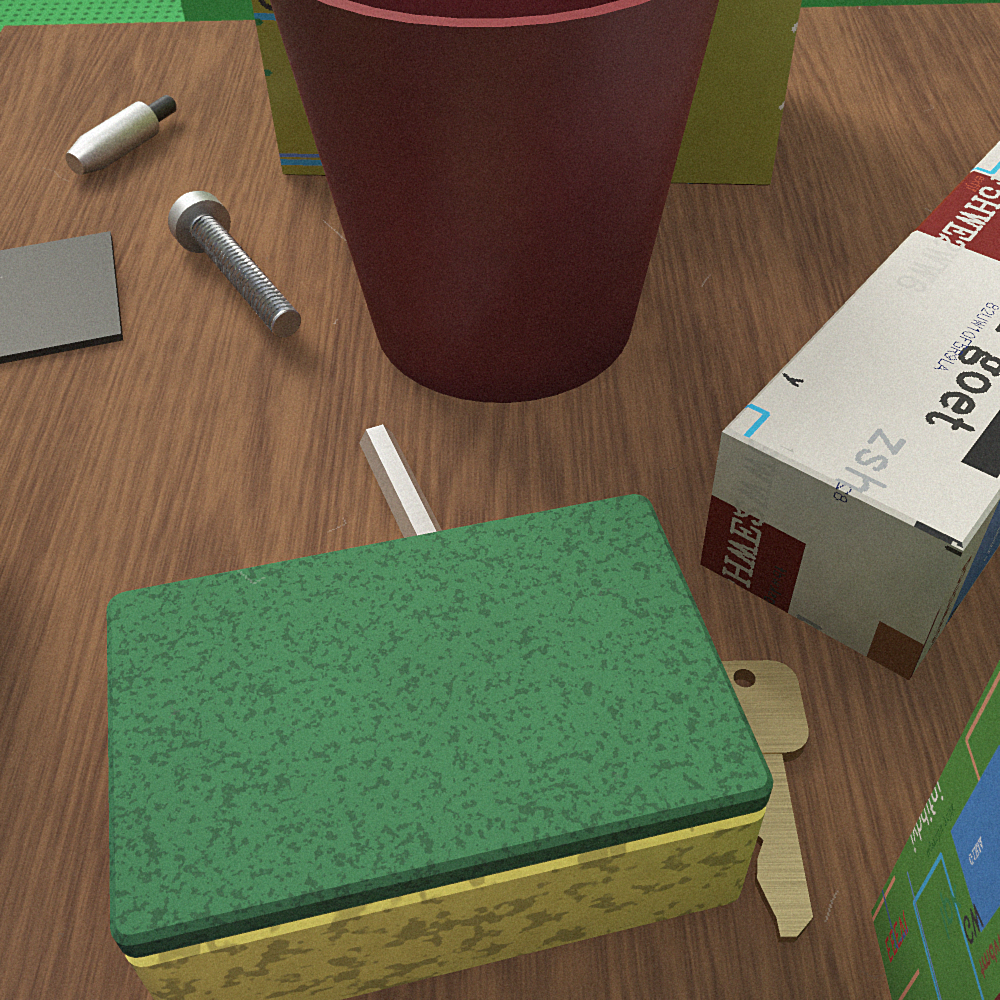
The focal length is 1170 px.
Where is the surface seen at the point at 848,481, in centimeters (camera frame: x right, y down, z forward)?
(5.9, -0.3, 19.7)

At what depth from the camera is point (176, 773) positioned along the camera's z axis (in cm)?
16.3

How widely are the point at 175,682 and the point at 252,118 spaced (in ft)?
0.77

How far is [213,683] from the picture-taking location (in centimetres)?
17.3

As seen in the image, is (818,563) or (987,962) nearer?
(987,962)

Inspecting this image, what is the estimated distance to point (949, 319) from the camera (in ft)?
0.74

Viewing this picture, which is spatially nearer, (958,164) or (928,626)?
(928,626)

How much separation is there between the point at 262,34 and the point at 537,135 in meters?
0.13

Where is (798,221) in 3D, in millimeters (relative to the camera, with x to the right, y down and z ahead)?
(80, -75, 314)

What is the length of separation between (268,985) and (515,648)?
0.195 ft

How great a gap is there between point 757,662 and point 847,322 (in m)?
0.07

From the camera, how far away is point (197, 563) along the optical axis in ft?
0.78

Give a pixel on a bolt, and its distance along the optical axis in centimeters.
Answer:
[212,238], 29.6 centimeters

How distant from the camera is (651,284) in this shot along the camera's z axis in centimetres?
29.7

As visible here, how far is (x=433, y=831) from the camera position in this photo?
157 mm

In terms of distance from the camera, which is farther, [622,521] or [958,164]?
[958,164]

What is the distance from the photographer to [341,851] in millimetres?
155

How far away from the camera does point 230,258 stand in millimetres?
290
